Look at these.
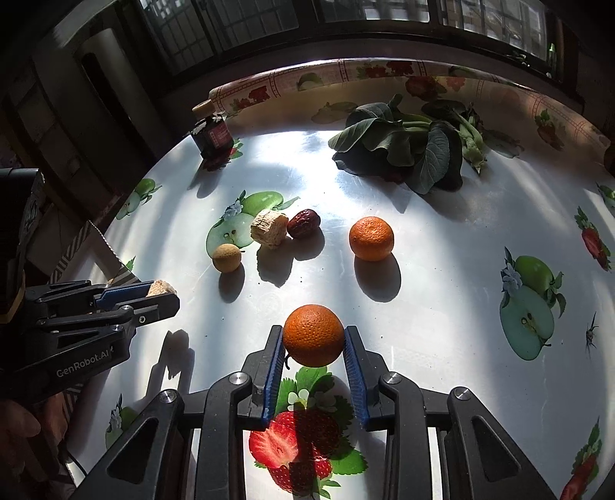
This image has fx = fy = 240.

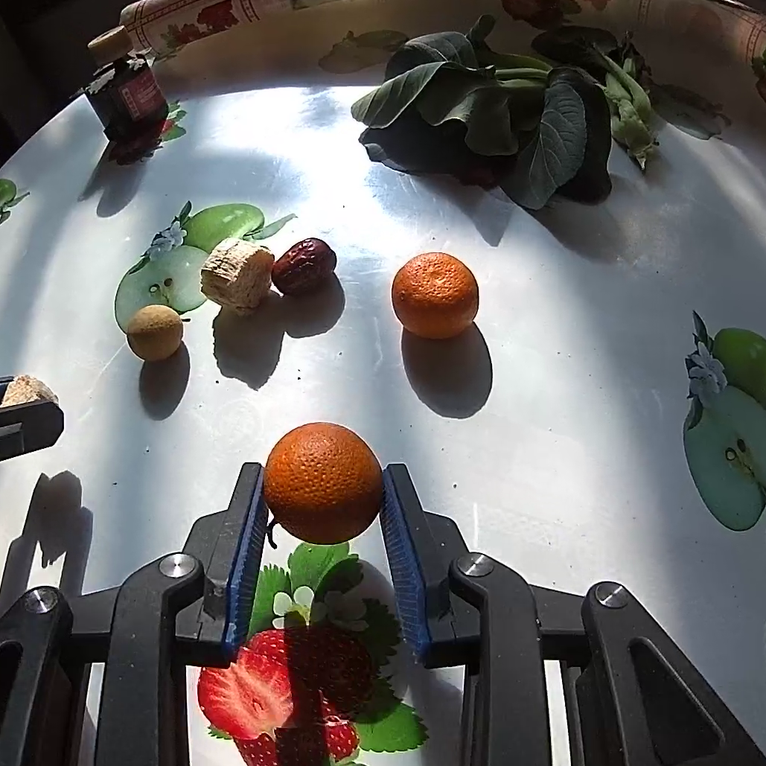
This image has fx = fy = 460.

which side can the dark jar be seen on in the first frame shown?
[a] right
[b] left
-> b
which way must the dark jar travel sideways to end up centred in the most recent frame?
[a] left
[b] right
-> b
